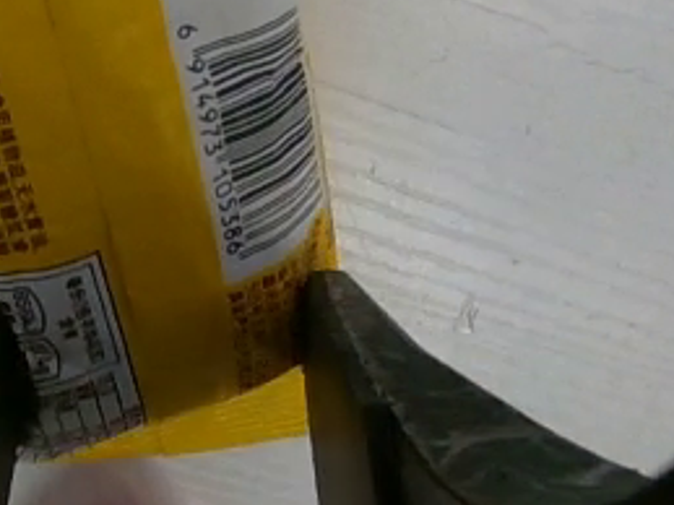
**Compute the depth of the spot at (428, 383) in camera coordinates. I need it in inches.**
The spot at (428, 383) sits about 3.9 in away.

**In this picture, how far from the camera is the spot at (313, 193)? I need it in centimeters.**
It's 13.5 cm away.

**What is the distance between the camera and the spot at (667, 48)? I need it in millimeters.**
It's about 156 mm away.

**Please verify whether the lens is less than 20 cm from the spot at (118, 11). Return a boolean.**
True

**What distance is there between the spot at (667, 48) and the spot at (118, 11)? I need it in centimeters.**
Roughly 8.7 cm in a straight line.

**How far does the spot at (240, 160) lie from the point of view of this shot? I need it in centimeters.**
The spot at (240, 160) sits about 12.3 cm away.

